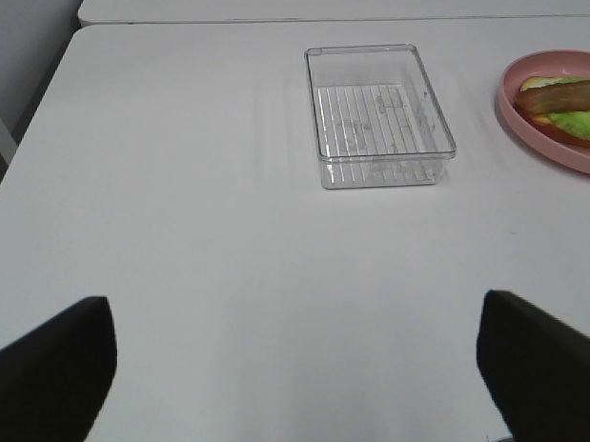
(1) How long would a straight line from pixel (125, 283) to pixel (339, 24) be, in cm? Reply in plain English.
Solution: The real-world distance between pixel (125, 283) and pixel (339, 24) is approximately 48.6 cm.
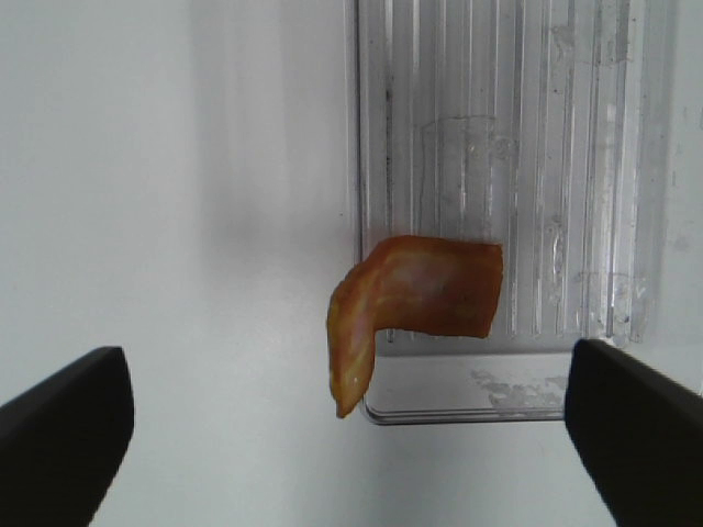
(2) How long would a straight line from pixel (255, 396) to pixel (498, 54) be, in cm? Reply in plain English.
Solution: The real-world distance between pixel (255, 396) and pixel (498, 54) is approximately 18.4 cm.
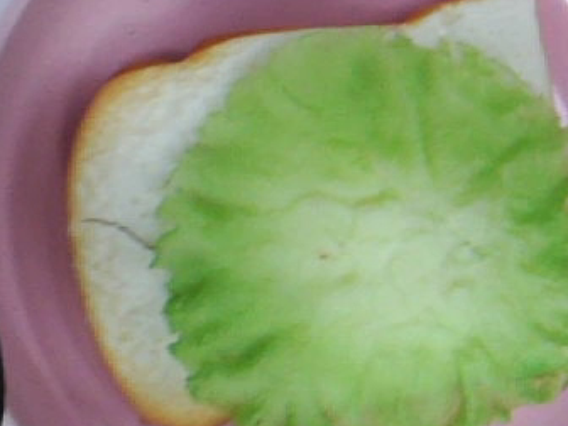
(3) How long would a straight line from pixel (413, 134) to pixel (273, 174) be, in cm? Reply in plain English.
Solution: The real-world distance between pixel (413, 134) and pixel (273, 174) is approximately 3.8 cm.
